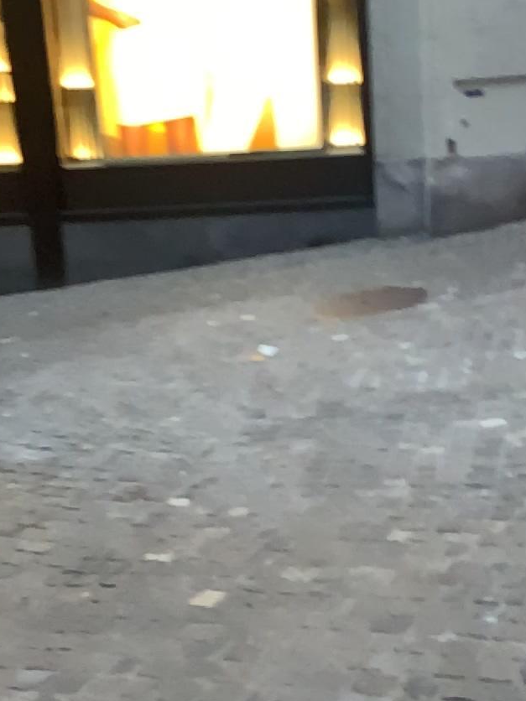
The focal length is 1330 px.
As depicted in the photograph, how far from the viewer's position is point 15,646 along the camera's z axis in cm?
330

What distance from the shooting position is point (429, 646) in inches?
118

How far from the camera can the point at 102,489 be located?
4.56 meters

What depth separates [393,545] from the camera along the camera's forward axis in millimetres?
3682

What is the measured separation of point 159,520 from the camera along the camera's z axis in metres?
4.18
